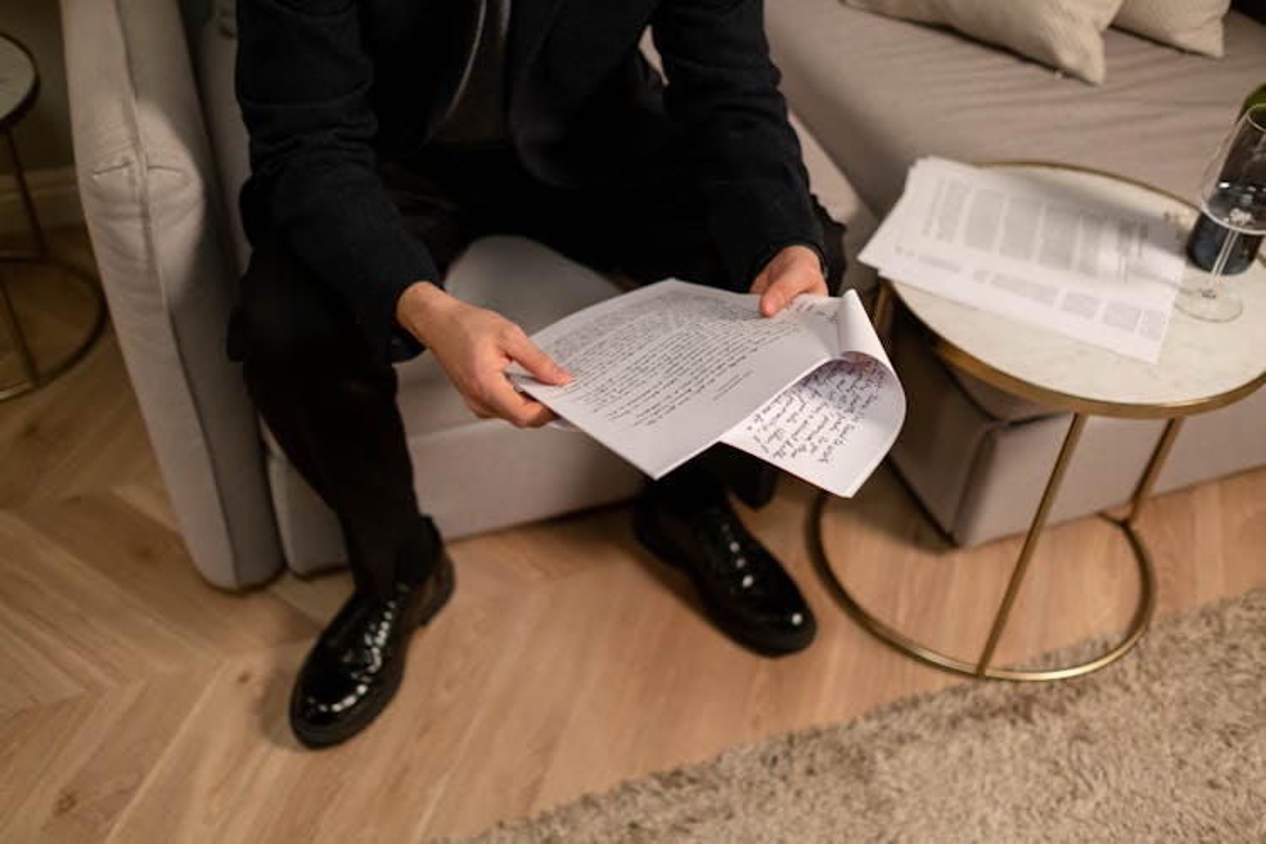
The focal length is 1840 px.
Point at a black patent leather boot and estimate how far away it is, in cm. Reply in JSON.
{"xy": [363, 657], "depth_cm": 190.8}
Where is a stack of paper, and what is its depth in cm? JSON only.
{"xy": [1033, 254], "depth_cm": 188.8}
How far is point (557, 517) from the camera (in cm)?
214.7
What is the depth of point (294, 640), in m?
1.992
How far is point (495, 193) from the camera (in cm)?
193.7
